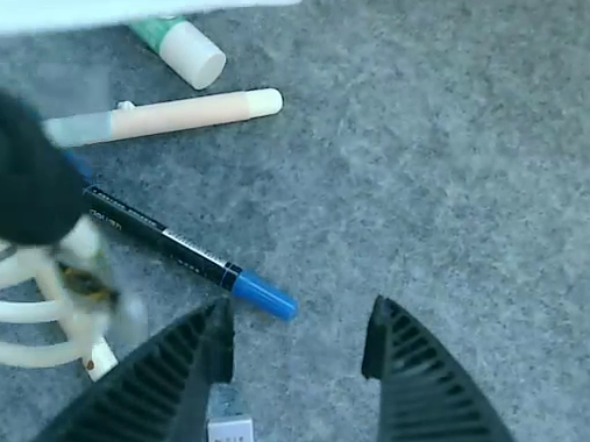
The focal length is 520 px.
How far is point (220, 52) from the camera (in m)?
0.24
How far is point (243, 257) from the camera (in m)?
0.22
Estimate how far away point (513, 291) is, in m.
0.22
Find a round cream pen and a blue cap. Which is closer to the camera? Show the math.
Round cream pen: at (172, 118), depth ≈ 23.2 cm
Blue cap: at (265, 296), depth ≈ 20.6 cm
Depths: 20.6 < 23.2
Closer to the camera: blue cap
